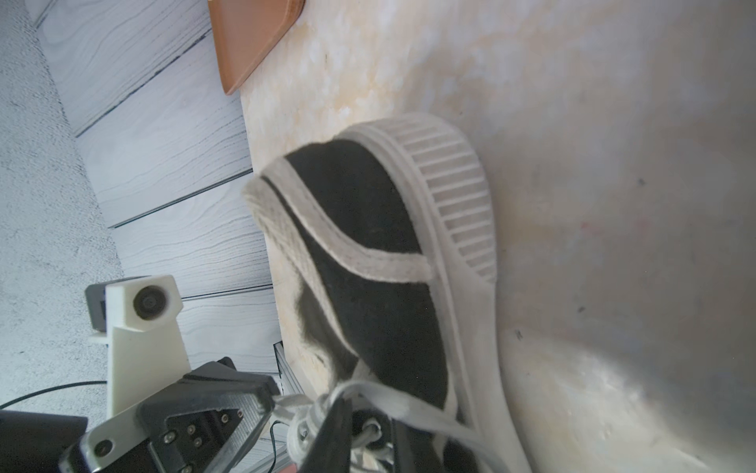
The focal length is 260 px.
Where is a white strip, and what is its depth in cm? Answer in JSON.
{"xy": [376, 263], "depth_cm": 8.0}
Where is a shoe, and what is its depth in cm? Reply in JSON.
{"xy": [371, 207], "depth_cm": 8.1}
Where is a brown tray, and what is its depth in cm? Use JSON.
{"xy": [250, 23], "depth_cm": 27.3}
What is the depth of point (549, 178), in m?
0.085
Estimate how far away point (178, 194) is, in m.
0.467
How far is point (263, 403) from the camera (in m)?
0.134
